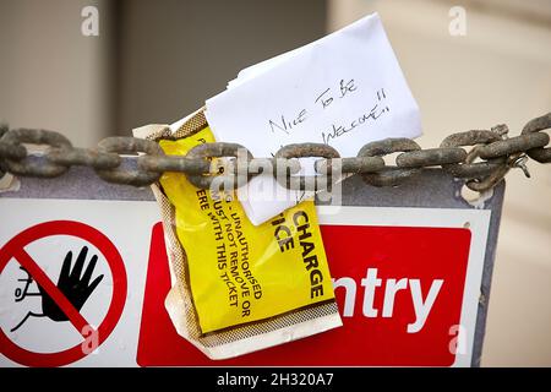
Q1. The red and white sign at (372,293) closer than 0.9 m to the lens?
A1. Yes.

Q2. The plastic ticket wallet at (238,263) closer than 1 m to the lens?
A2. Yes.

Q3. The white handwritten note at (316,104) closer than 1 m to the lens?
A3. Yes.

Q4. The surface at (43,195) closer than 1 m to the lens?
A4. Yes.

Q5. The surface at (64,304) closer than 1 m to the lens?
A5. Yes.

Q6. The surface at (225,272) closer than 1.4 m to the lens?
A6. Yes.

